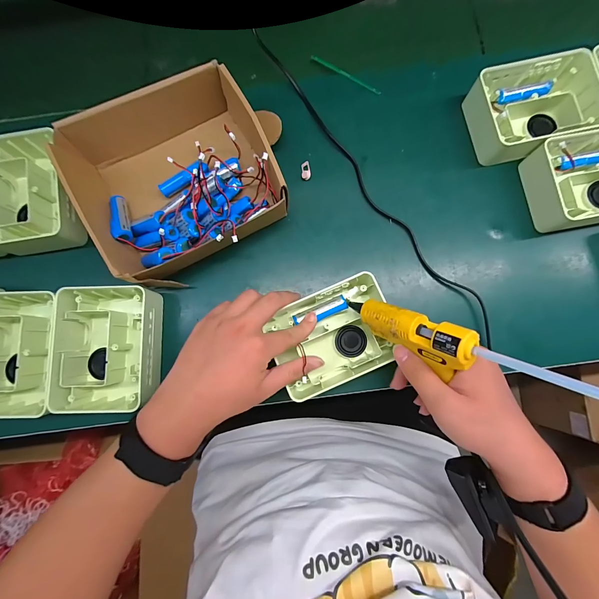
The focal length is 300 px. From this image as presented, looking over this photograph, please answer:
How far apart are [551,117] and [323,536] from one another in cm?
58.5

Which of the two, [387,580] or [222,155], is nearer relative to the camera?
[387,580]

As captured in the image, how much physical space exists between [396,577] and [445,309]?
28.3 centimetres

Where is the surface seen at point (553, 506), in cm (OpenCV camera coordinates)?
(21.0, 17.1, 24.6)

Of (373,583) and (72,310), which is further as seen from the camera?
(72,310)

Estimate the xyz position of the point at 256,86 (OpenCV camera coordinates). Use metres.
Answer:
(-0.063, -0.315, 0.440)

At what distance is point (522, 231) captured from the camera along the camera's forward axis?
1.295 feet

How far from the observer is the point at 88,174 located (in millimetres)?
370

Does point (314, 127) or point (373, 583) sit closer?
point (373, 583)

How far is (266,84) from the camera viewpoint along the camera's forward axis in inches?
17.30

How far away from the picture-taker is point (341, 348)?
0.37 m

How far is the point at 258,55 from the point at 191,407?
1.672ft

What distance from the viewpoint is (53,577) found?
0.24 m

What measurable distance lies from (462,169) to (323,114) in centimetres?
20.6

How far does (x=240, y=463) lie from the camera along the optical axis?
437mm

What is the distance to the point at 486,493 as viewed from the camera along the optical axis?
0.28m

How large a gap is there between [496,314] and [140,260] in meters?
0.46

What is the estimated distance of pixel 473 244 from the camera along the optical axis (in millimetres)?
392

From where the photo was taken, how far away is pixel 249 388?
0.29 m

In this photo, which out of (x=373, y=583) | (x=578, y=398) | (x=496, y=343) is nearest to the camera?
(x=373, y=583)

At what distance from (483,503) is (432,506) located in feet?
0.35

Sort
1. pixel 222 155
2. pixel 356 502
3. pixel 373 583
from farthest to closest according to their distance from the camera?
pixel 222 155
pixel 356 502
pixel 373 583

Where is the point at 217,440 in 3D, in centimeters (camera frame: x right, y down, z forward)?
(-13.2, 22.7, 47.9)
